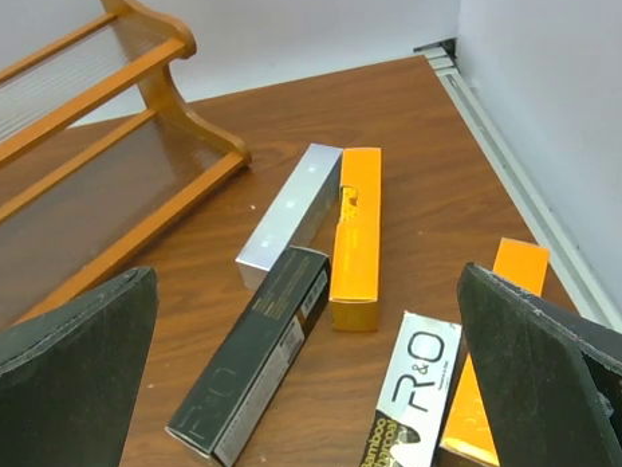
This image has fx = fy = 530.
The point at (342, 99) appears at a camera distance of 68.4 cm.
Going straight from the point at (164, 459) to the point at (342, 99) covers 46.9 cm.
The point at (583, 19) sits 44.3 cm from the camera.
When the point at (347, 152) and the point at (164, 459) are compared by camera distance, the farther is the point at (347, 152).
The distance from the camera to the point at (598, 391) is 7.8 cm.
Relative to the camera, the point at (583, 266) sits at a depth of 49.5 cm.
